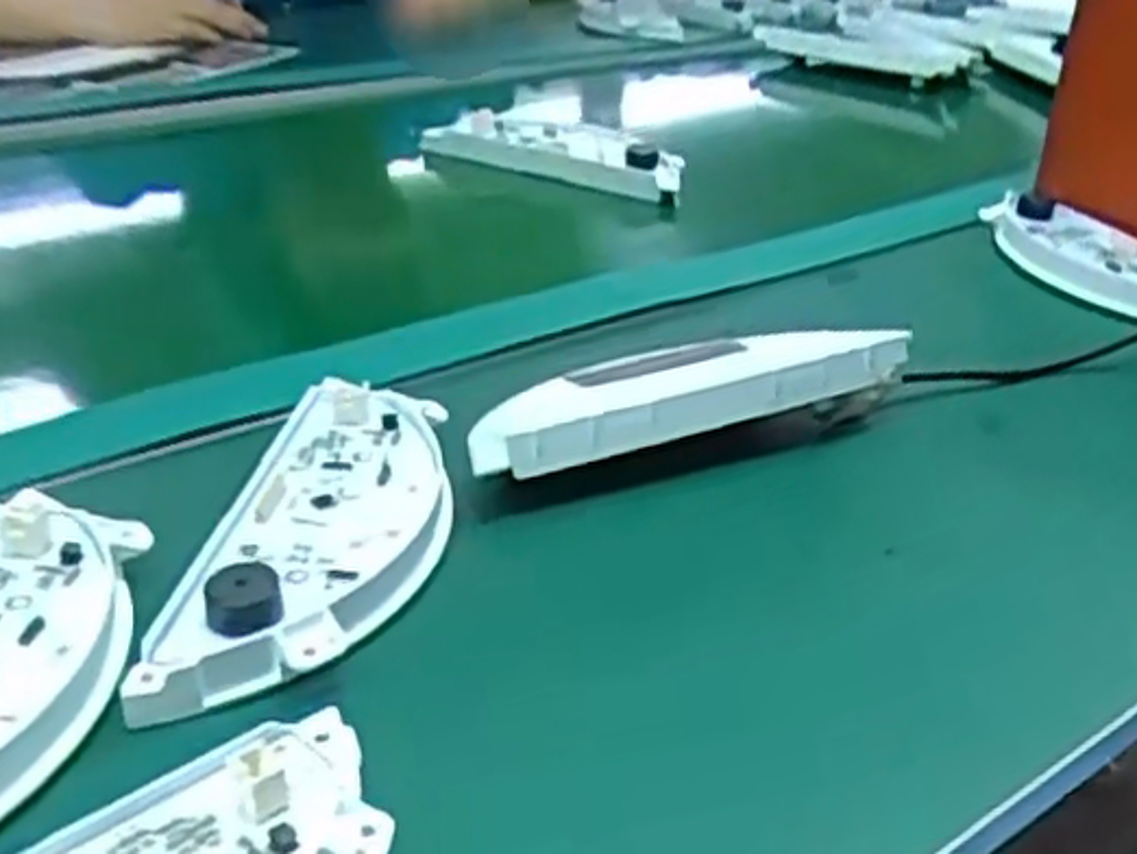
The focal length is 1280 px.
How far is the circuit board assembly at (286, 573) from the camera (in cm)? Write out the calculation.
Endpoints: (370, 386), (142, 728)
Actual size ≈ 13.1 cm
Apparent size = √((370 − 142)² + (728 − 386)²) = 411 px
Distance from the camera = focal length × actual size ÷ apparent size = 1280 × 13.1 ÷ 411 = 40.8 cm
